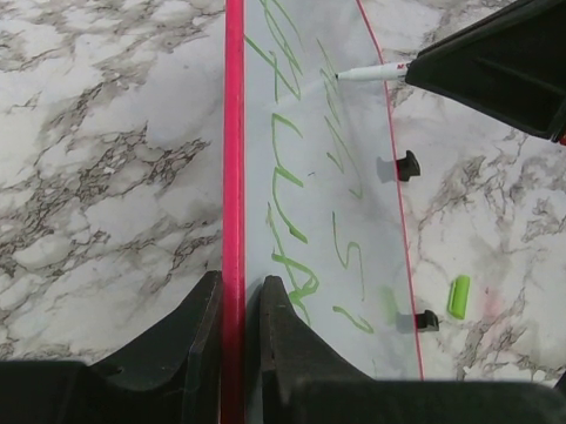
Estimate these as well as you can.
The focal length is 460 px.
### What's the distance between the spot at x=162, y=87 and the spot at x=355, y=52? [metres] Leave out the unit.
0.17

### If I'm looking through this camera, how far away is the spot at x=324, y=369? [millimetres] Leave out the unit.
77

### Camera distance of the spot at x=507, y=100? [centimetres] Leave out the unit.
24

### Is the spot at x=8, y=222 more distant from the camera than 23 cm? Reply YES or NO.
YES.

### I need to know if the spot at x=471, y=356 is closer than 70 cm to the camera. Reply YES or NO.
YES.

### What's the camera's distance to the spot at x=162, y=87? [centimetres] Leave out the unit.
42

